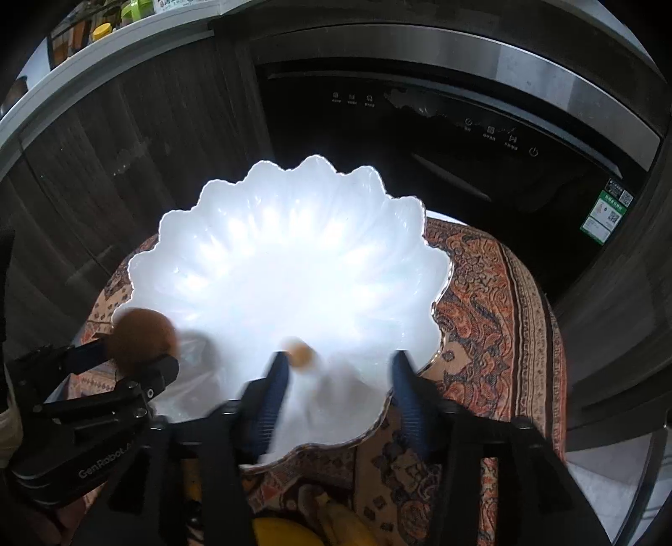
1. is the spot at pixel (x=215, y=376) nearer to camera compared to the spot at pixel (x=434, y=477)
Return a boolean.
false
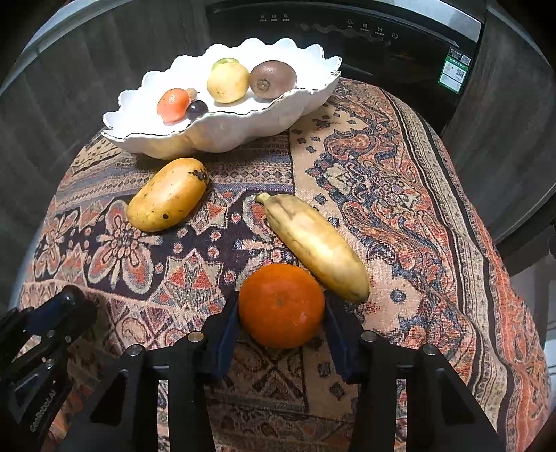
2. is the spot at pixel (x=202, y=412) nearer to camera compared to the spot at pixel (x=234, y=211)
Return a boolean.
true
